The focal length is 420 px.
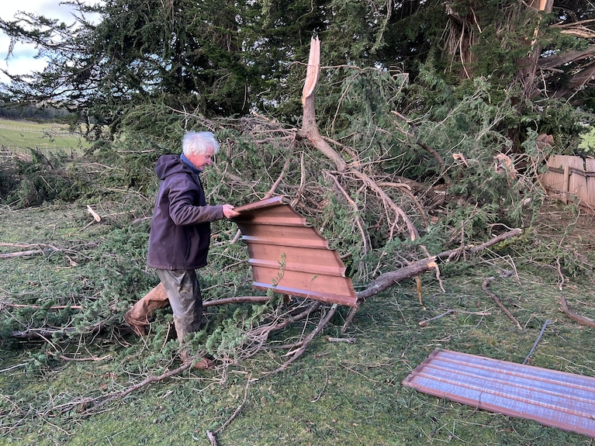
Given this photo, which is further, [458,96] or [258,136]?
[458,96]

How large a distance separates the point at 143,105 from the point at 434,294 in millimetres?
6669

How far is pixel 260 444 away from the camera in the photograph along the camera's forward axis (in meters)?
2.33

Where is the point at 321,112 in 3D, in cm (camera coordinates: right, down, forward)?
(45, -209, 798)

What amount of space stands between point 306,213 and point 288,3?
5.67 meters

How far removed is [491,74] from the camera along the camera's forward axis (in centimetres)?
823

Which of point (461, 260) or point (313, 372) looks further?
point (461, 260)

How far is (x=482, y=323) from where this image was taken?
13.2 ft

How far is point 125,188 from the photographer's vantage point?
8037mm

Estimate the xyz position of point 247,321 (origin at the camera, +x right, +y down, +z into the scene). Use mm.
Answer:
(-343, 678, 2908)

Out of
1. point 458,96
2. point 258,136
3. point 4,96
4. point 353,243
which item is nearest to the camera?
point 353,243

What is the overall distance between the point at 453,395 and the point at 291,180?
4.15 metres

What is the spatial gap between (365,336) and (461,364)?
2.56ft

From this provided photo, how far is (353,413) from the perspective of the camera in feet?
8.50

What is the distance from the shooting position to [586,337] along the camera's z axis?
372 cm

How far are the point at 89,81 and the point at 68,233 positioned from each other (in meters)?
6.58

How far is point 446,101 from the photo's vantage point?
7.95 metres

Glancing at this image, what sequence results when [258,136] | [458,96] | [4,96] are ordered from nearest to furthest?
[258,136] < [458,96] < [4,96]

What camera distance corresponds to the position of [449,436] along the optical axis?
2.37 meters

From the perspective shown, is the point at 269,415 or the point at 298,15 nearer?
the point at 269,415

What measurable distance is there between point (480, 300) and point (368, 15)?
20.3ft

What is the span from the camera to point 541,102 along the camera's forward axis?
8.98m

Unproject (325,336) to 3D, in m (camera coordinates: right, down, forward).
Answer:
(0.23, 0.95, 3.56)
